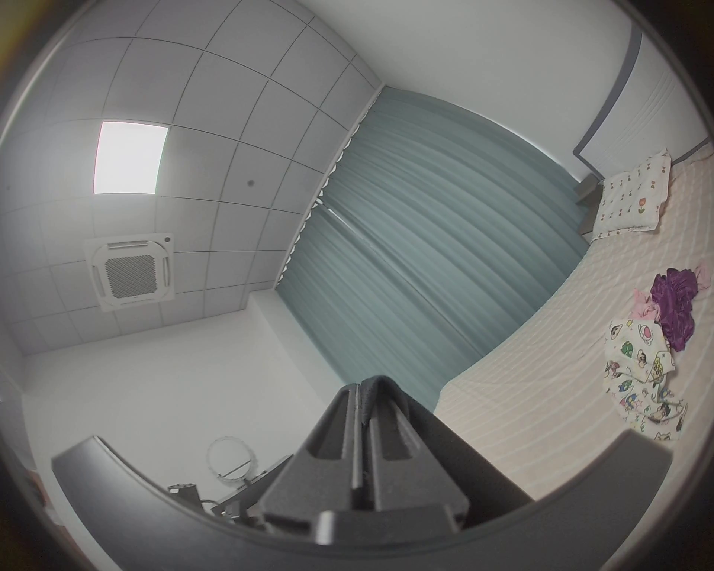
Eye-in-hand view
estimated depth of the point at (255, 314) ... 2.73 m
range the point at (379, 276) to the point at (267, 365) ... 1.96 m
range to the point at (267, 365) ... 2.43 m
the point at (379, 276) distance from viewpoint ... 2.00 m
